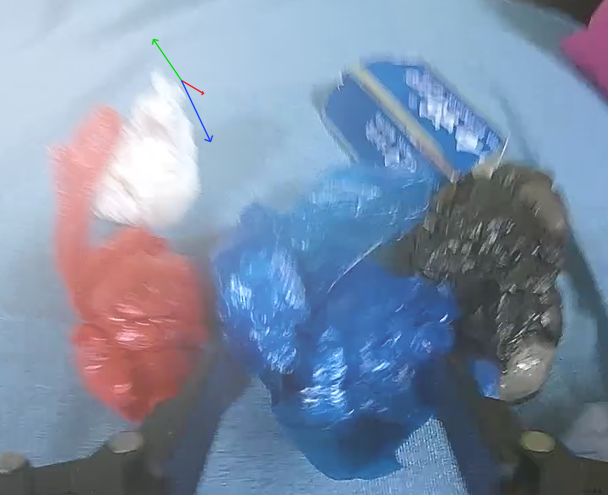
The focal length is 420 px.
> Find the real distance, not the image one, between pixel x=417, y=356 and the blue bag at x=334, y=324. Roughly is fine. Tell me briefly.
3 cm or so.
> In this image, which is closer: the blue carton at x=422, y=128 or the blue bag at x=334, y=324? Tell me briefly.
The nearer one is the blue bag.
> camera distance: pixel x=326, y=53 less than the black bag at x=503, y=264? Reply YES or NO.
NO
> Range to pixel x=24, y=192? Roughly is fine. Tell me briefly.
Roughly 20 cm from the viewpoint.
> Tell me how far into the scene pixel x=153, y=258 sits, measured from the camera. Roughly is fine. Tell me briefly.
15 cm or so.
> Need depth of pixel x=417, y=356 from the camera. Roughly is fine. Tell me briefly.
Around 12 cm.
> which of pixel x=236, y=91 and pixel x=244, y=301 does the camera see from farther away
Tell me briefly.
Pixel x=236, y=91 is farther.
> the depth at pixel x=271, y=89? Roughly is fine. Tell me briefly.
26 cm, roughly.
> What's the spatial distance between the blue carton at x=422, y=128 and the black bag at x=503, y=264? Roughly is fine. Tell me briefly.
approx 8 cm
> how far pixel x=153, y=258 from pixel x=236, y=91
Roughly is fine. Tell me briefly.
15 cm or so.
